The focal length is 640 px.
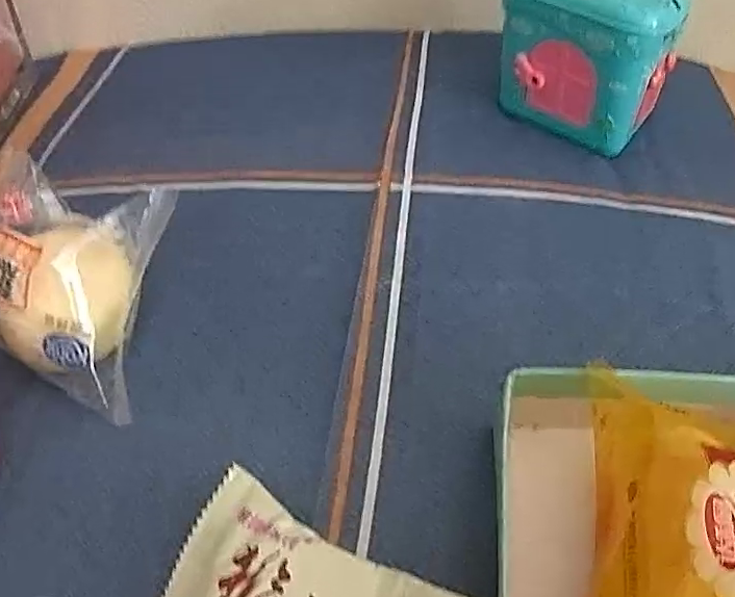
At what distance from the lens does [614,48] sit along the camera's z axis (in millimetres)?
257

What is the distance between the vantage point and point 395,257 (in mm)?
255

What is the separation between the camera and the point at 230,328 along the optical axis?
238 mm

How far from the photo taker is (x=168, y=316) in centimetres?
24.3

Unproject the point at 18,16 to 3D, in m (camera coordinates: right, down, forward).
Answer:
(-0.243, -0.216, 0.380)

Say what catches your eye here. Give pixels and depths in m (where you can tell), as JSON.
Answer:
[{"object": "pink door", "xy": [563, 84], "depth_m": 0.289}, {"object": "counter", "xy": [435, 270], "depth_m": 0.250}, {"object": "clear-wrapped pale round bun", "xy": [66, 296]}]

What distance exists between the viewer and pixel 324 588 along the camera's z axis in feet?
0.529

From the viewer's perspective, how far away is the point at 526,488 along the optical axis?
0.630 feet

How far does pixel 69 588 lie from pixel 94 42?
375mm

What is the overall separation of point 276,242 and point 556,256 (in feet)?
0.376

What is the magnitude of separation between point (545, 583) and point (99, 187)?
0.267 meters

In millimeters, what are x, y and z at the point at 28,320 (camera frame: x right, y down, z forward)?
(-118, 4, 203)

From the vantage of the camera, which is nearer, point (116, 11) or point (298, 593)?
point (298, 593)

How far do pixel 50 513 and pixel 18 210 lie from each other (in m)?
0.115

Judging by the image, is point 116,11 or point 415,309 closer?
point 415,309

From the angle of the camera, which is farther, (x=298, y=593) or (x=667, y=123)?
(x=667, y=123)

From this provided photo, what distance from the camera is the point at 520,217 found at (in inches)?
10.56

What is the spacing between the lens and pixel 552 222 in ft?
0.875
